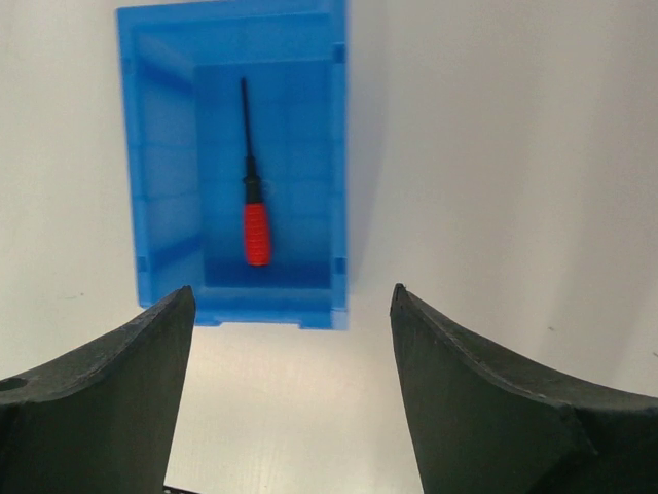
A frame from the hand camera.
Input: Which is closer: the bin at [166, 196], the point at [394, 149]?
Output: The bin at [166, 196].
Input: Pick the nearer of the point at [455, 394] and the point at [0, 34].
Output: The point at [455, 394].
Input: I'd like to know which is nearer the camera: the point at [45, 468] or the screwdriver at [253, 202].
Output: The point at [45, 468].
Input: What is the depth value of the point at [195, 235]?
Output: 40.1 cm.
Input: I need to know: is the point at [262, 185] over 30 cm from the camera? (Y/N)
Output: Y.
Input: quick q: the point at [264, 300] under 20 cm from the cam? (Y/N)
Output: N.
